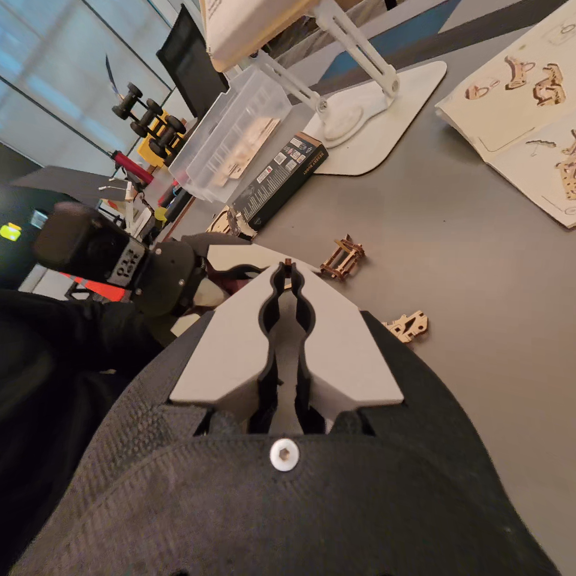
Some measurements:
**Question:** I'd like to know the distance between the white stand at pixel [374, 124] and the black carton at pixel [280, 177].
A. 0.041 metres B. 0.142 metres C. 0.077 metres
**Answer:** B

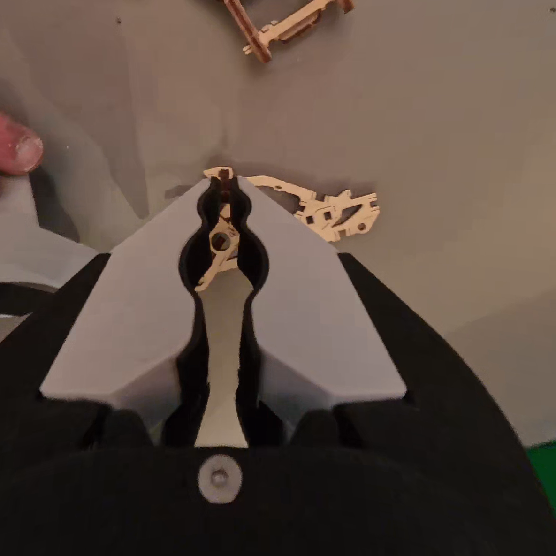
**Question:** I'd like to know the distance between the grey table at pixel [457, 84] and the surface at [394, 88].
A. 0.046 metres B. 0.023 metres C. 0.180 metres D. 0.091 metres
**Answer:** B

